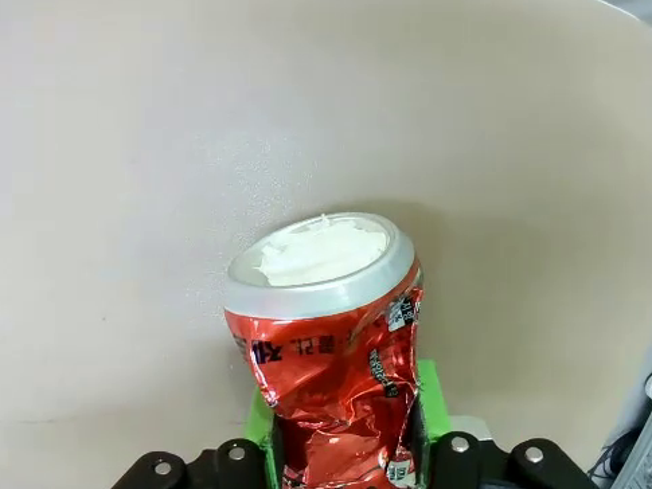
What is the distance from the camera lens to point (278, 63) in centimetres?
13.6

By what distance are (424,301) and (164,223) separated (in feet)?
0.29

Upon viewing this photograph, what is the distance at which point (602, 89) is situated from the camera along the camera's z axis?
133 millimetres

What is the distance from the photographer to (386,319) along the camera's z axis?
0.383 ft

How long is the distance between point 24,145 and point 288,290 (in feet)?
0.36

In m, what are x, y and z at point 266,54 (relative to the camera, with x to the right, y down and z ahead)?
(-0.018, -0.056, 0.136)

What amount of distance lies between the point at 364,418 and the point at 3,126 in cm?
15.4

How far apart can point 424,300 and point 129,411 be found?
11.9cm

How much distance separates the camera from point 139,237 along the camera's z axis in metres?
0.15

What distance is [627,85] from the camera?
0.13 metres

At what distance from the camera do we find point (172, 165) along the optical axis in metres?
0.14

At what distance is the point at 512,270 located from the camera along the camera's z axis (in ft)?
0.49

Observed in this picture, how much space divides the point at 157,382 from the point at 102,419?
0.115 ft

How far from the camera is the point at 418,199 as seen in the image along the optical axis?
0.15 metres

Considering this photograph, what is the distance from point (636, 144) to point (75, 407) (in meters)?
0.23

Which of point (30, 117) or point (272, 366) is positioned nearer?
point (272, 366)

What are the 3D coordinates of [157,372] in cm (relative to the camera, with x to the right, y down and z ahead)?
(-6.1, 4.6, 16.6)

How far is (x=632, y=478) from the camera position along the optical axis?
1.08 metres

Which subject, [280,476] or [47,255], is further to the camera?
[47,255]

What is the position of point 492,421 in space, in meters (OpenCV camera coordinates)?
(0.062, 0.066, 0.166)

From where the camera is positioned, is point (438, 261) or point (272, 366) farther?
point (438, 261)
